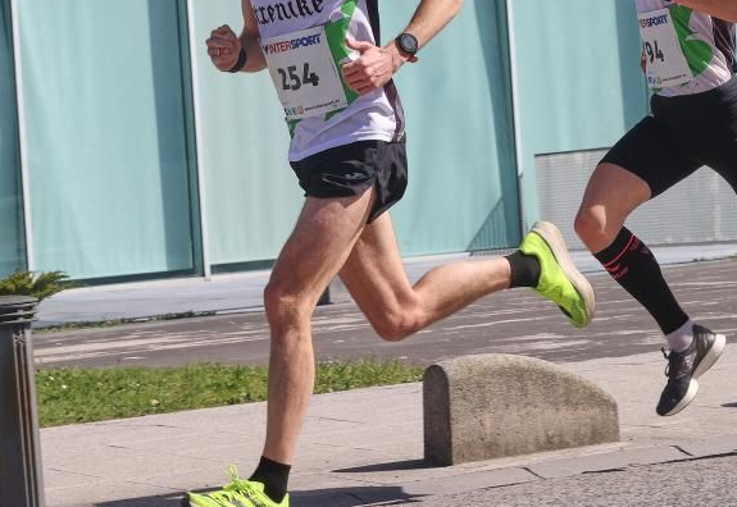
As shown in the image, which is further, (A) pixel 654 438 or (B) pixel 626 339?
(B) pixel 626 339

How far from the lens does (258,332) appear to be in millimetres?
13975

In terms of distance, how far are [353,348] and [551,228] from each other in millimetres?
5035

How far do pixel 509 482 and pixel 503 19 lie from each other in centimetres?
1270

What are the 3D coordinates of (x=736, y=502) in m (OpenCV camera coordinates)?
(1.14, 0.78, 6.46)

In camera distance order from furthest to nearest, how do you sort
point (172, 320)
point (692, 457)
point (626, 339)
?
point (172, 320) > point (626, 339) > point (692, 457)

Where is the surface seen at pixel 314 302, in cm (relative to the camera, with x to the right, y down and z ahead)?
(-16, 15, 632)

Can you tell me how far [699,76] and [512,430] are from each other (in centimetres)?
146

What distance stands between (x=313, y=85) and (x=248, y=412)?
328 cm

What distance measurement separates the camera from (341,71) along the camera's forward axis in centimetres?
616

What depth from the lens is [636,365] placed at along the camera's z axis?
10315 mm

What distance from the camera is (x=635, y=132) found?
763 cm

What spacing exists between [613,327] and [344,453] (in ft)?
16.5

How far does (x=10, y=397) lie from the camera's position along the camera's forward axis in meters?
6.77

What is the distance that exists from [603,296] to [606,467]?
26.2ft

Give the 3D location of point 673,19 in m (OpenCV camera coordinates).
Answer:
(1.09, -0.84, 7.39)

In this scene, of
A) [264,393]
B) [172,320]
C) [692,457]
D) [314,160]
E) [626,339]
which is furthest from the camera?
[172,320]

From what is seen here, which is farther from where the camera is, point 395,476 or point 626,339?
point 626,339

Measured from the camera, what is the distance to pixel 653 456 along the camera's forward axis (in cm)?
749

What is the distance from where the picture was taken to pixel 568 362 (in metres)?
10.8

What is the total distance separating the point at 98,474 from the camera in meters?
7.79

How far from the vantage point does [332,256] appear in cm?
617
